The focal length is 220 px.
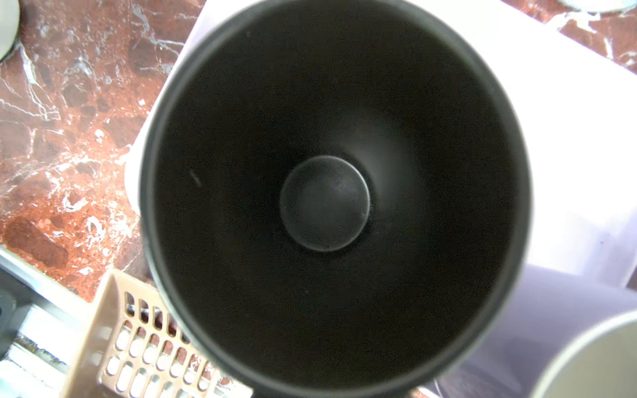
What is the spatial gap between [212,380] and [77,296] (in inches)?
4.52

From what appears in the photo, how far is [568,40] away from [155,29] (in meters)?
0.27

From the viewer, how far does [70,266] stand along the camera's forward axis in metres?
0.16

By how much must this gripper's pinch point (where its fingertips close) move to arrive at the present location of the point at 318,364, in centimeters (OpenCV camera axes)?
(0.3, -1.1, -3.6)

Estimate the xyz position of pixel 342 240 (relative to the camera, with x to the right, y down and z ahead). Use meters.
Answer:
(0.021, 0.024, 0.143)

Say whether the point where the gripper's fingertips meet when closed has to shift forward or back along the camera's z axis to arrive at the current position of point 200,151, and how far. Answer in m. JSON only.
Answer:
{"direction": "back", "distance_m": 0.027}

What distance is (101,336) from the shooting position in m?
0.15

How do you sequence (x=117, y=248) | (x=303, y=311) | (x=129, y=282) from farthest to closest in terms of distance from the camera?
(x=117, y=248) → (x=129, y=282) → (x=303, y=311)

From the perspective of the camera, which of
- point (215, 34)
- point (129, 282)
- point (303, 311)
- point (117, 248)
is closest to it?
point (215, 34)

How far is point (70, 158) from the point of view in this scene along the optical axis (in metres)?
0.16

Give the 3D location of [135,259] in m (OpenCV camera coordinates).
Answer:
(-0.126, 0.040, 0.162)

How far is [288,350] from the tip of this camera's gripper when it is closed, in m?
0.04

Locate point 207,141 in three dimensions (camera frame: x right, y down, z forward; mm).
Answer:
(-31, -17, 68)

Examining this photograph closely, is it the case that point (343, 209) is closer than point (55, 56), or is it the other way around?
point (343, 209)

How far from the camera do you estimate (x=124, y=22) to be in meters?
0.16

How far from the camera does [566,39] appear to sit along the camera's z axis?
13.8 cm

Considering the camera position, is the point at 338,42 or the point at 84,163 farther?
the point at 84,163

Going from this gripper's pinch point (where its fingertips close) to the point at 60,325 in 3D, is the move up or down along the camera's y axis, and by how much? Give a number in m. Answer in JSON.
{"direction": "down", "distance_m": 0.035}

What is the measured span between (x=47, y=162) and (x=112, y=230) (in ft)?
0.23

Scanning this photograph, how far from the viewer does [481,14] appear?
0.15m

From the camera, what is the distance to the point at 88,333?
0.14 metres

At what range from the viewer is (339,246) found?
0.468 ft

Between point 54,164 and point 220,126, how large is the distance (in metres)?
0.18

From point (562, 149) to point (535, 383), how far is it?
6.02 inches

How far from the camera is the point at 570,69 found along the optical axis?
0.479 ft

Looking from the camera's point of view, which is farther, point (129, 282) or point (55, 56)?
point (55, 56)

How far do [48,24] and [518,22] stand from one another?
324 mm
